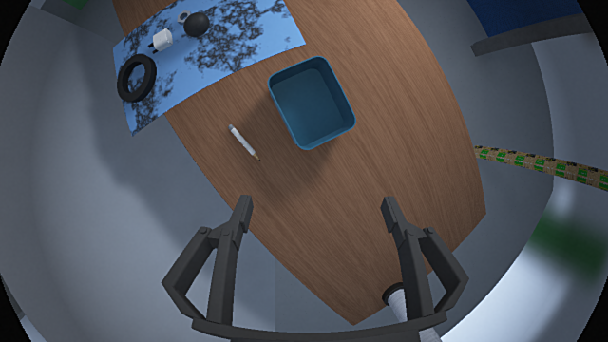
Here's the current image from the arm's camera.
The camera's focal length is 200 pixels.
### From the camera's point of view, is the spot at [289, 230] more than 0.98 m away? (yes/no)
No.

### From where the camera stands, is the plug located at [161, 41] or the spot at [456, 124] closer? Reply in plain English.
The plug located at [161, 41] is closer to the camera.

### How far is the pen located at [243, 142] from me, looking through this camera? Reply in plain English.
Approximately 0.373 m.

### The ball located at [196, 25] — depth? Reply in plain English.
Estimated at 0.276 m.

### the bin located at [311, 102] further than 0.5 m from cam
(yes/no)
No.

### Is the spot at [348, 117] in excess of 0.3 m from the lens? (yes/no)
Yes.

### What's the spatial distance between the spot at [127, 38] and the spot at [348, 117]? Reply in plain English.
~0.592 m

